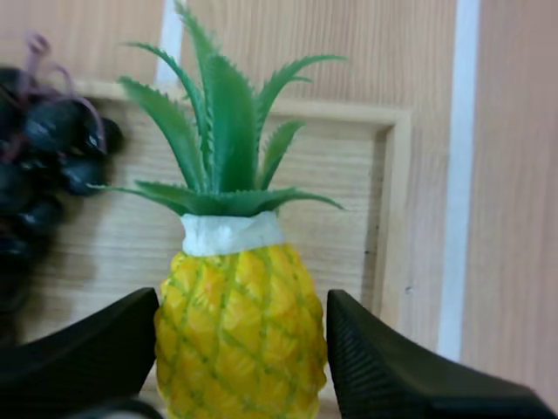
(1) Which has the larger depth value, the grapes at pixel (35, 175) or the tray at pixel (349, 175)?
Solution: tray
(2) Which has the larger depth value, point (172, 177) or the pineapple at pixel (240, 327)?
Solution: point (172, 177)
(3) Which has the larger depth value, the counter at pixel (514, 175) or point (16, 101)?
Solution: counter at pixel (514, 175)
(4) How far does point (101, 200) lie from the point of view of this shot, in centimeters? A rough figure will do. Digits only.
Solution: 21
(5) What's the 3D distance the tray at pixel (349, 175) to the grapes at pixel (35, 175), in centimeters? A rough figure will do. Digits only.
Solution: 17
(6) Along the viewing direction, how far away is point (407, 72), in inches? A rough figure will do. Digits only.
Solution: 9
